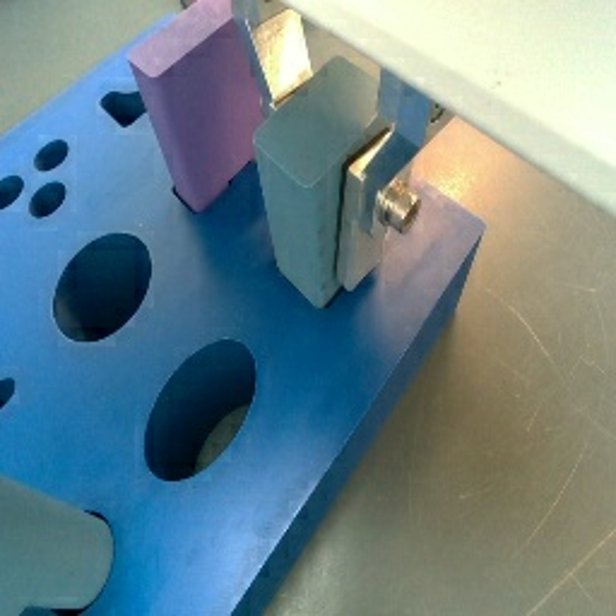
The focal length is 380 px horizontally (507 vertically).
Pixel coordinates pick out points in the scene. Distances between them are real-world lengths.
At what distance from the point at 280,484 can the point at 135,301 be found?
122mm

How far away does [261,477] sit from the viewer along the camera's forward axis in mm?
124

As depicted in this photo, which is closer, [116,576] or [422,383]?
[116,576]

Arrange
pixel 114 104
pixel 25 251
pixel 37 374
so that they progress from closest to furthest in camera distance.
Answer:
pixel 37 374 < pixel 25 251 < pixel 114 104

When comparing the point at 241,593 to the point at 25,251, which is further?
the point at 25,251

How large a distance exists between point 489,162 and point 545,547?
171mm

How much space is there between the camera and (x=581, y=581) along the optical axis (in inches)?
5.77

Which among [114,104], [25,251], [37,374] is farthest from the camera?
[114,104]

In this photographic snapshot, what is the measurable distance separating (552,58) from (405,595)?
0.146m

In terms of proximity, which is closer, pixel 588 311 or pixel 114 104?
pixel 588 311

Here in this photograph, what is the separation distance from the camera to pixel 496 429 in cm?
17.3

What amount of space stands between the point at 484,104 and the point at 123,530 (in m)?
0.132

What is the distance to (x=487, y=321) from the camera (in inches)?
7.69

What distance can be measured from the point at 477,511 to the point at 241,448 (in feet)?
0.343

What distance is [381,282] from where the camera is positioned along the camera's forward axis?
15.1 centimetres

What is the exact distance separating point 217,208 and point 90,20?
30.7cm

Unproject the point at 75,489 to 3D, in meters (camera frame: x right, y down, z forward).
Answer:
(-0.077, 0.046, 0.127)

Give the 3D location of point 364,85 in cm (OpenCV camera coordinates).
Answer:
(2.2, -5.7, 12.7)

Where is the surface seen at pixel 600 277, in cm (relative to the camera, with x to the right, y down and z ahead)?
(16.1, -1.3, 20.0)

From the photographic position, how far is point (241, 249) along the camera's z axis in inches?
6.46

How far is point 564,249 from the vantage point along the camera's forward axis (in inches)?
8.25

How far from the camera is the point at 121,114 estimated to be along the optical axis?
0.747 ft

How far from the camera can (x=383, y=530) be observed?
0.524ft
